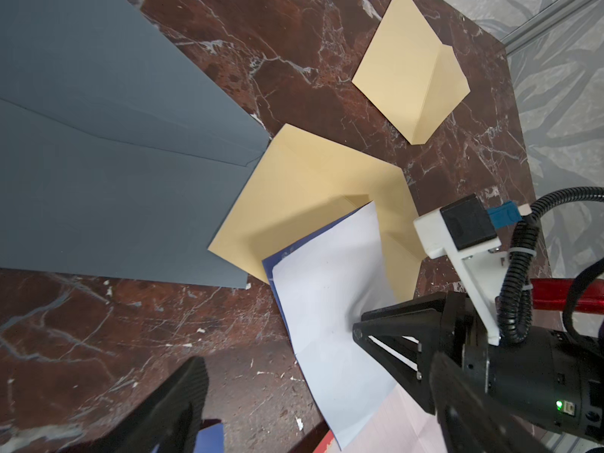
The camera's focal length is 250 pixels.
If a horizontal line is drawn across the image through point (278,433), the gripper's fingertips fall above it.
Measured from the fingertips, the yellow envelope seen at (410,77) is 38.4 cm away.
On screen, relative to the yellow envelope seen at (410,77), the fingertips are lower.
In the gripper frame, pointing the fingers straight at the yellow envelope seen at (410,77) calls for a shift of 12.9 cm to the right and 10.0 cm up.
